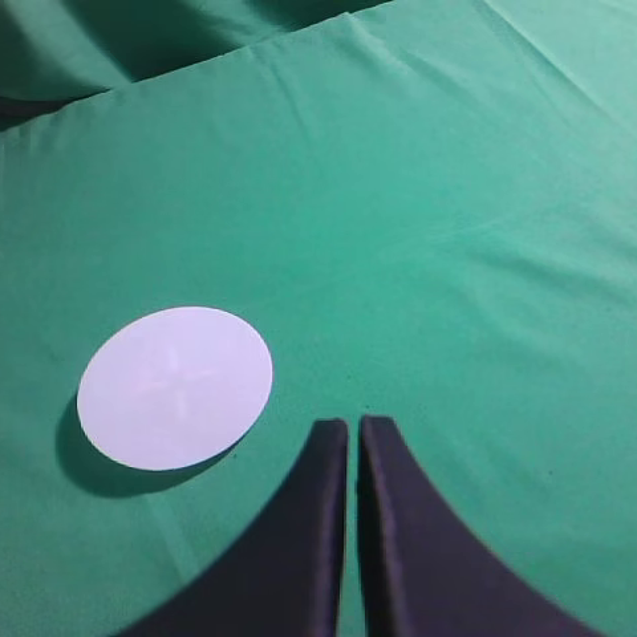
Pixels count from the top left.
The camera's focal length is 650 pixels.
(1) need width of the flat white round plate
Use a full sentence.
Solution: A grasp on the flat white round plate requires a jaw opening of about 0.119 metres.
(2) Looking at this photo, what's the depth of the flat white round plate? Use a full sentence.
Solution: The distance between the camera and the flat white round plate comes out to 0.406 metres.
